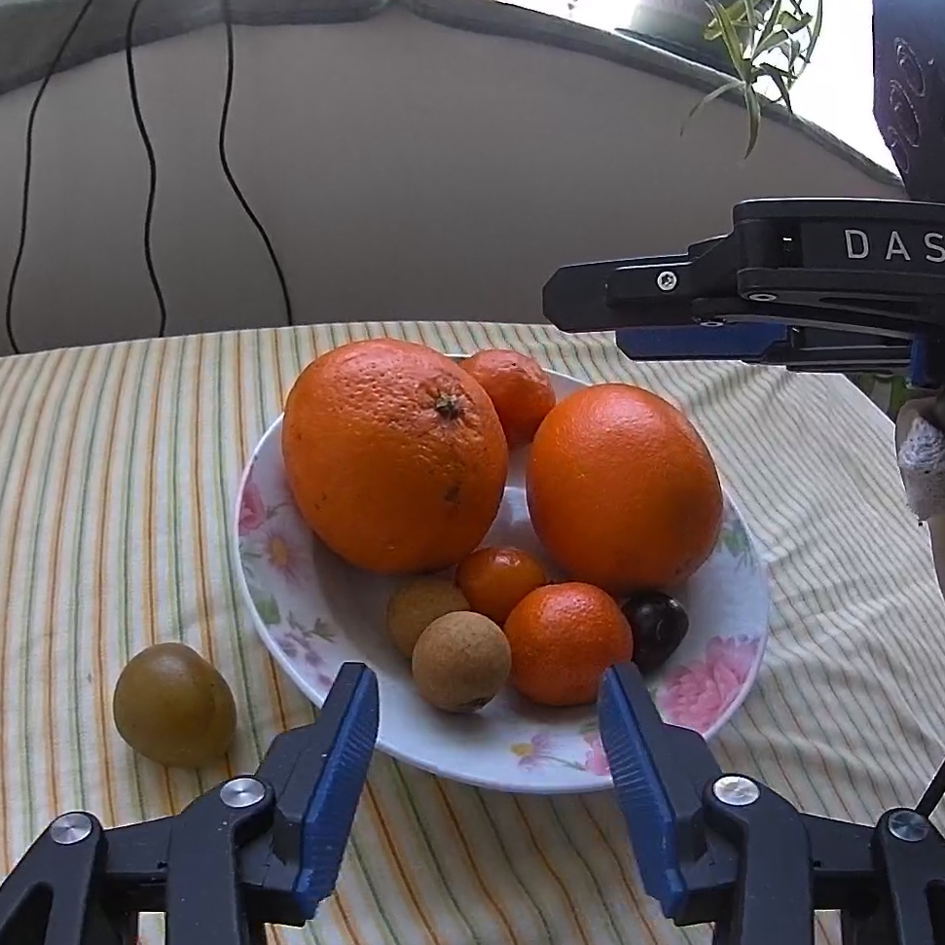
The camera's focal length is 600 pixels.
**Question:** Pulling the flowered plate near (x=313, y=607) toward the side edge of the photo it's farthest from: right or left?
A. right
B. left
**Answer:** A

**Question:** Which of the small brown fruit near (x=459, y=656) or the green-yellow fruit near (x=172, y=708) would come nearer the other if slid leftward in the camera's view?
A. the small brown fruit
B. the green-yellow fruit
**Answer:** A

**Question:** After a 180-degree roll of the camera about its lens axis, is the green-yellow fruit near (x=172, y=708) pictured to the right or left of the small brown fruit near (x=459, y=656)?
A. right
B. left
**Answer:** A

